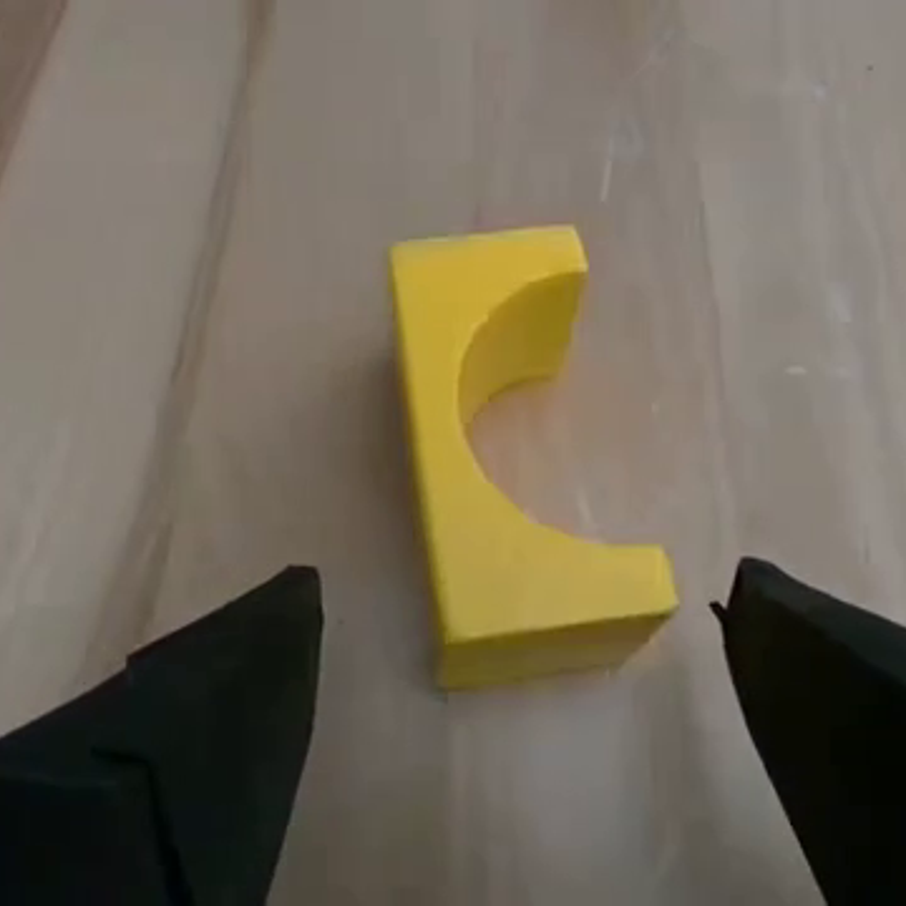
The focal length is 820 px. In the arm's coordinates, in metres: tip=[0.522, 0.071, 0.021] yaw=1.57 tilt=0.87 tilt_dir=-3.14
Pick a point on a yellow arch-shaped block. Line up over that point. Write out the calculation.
Yellow arch-shaped block: at (507, 575)
Going straight down, the gripper lands at: (534, 594)
Gap right in the picture ≈ -0.004 m
Gap up in the picture ≈ -0.001 m
Picture right, in the arm's axes = (cos(yaw), sin(yaw)) = (cos(1.57), sin(1.57)) = (0.001, 1.000)
Picture up, in the arm's axes = (-sin(yaw), cos(yaw)) = (-1.000, 0.001)
Move = gap right × picture right + gap up × picture up = -0.004 × (0.001, 1.000) + (-0.001) × (-1.000, 0.001) = (0.001, -0.004) m
Goal = tip + move = (0.522, 0.071) + (0.001, -0.004) = (0.523, 0.067) m
Distance to move = √(0.001² + (-0.004)²) = 0.004 m
Lined up to begin with (within 0.02 m)? 0.004 < 0.02, so yes
